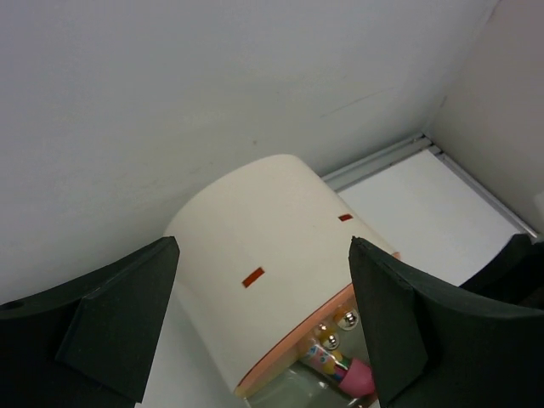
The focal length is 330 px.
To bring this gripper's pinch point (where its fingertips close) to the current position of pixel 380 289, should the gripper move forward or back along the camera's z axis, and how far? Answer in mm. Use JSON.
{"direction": "back", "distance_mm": 42}

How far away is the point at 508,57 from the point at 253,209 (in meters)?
0.625

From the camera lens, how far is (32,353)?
2.46 inches

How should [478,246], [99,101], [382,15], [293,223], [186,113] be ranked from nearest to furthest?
[293,223] < [99,101] < [186,113] < [382,15] < [478,246]

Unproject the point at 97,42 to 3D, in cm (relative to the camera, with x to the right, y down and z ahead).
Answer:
(-16.4, -15.0, 30.4)

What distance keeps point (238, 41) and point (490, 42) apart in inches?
21.42

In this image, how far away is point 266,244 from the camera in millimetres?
305

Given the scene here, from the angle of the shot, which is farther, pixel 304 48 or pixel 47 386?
pixel 304 48

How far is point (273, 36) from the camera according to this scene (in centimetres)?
40.4

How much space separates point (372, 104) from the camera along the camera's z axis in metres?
0.630

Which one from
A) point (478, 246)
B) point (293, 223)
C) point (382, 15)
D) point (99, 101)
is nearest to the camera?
point (293, 223)

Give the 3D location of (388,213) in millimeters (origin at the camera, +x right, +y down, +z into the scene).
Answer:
(221, 18, 648)

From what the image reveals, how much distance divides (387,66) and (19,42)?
51.3 centimetres

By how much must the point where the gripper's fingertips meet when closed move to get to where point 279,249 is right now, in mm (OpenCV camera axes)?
(10, 22, 153)

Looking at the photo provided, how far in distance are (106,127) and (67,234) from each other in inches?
7.01

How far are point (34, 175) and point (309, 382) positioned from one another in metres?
0.427

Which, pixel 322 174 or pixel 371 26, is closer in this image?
pixel 371 26

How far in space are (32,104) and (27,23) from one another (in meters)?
0.075

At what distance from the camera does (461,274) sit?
23.09 inches

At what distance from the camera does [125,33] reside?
311mm

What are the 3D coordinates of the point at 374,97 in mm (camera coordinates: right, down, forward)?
(185, -199, 617)

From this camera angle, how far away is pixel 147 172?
0.453 meters

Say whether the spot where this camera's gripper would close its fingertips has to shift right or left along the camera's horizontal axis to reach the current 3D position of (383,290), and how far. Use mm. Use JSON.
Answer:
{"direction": "right", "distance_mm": 41}

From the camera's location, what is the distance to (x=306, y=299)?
0.277 m

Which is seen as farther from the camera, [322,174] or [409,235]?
[322,174]

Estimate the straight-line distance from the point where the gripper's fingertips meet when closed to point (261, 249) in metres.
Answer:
0.156

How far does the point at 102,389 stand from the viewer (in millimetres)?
87
